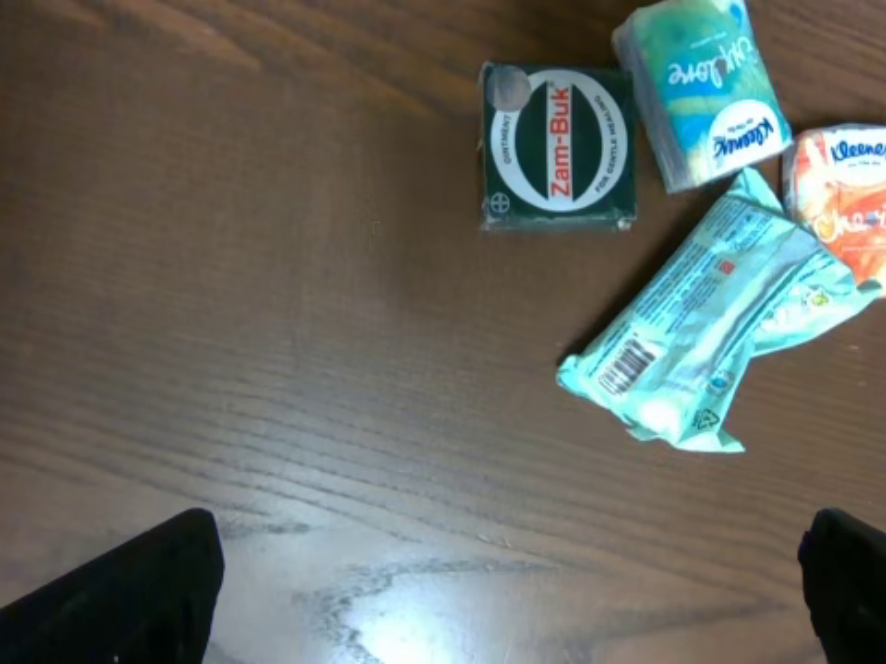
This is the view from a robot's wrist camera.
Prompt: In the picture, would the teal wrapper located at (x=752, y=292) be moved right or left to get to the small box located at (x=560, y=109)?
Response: Left.

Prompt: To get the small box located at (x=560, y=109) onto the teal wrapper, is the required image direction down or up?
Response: Down.

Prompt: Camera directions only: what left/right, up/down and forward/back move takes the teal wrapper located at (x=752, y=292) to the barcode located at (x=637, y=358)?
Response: Left 0.046 m, down 0.027 m and forward 0.003 m.

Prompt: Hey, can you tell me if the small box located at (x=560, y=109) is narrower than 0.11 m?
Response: Yes.

